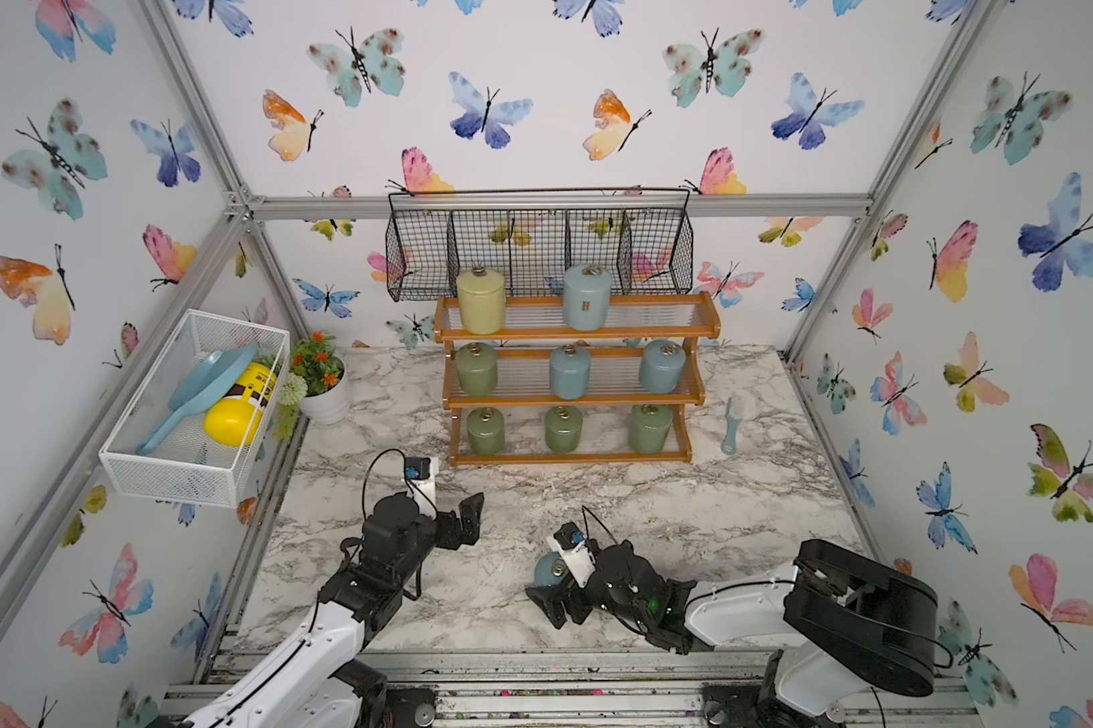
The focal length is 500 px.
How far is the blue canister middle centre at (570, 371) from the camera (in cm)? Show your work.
Real span ≈ 10.5 cm
Endpoints: (570, 343), (570, 399)
Span in pixels = 399 − 343 = 56 px
Distance from the camera = focal length × real span / span in pixels = 500 × 10.5 / 56 = 93.8 cm
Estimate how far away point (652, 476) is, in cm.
102.1
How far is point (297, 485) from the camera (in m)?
1.012
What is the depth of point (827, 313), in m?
1.131
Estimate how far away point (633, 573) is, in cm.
65.2
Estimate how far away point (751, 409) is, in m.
1.135
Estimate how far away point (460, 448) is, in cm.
106.5
